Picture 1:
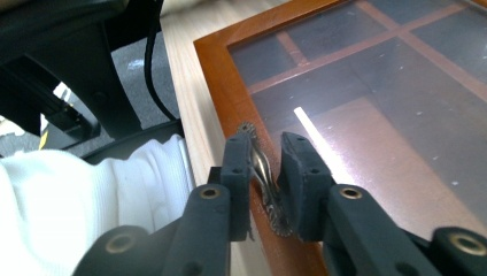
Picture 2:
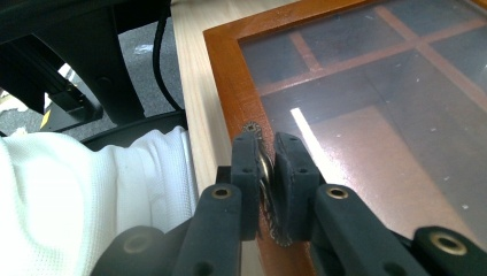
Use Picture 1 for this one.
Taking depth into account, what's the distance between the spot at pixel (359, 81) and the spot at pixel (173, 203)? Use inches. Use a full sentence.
distance from the spot at pixel (359, 81) to the spot at pixel (173, 203) is roughly 8.6 inches
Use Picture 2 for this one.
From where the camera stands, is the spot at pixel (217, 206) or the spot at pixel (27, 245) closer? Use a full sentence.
Looking at the spot at pixel (217, 206) and the spot at pixel (27, 245), the camera sits closer to the spot at pixel (217, 206).
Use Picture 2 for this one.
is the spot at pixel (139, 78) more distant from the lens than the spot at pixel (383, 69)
yes
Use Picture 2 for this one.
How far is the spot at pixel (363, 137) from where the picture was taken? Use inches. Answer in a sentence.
The distance from the camera to the spot at pixel (363, 137) comes out to 6.8 inches.
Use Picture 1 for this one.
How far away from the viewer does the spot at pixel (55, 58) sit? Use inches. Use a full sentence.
Relative to the camera, the spot at pixel (55, 58) sits at a depth of 12.9 inches.
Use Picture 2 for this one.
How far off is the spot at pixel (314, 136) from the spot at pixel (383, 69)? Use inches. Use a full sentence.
The estimated distance from the spot at pixel (314, 136) to the spot at pixel (383, 69) is 3.3 inches.
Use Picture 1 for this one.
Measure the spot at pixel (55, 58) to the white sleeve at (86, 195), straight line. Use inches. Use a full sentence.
Between the spot at pixel (55, 58) and the white sleeve at (86, 195), the distance is 8.2 inches.
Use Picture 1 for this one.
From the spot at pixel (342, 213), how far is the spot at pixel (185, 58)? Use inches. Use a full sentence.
distance from the spot at pixel (342, 213) to the spot at pixel (185, 58) is roughly 10.8 inches
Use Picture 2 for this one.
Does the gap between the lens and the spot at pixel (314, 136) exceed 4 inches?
yes
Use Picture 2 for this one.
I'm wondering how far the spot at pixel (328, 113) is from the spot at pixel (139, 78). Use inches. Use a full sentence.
The distance separating the spot at pixel (139, 78) and the spot at pixel (328, 113) is roughly 56.7 inches.
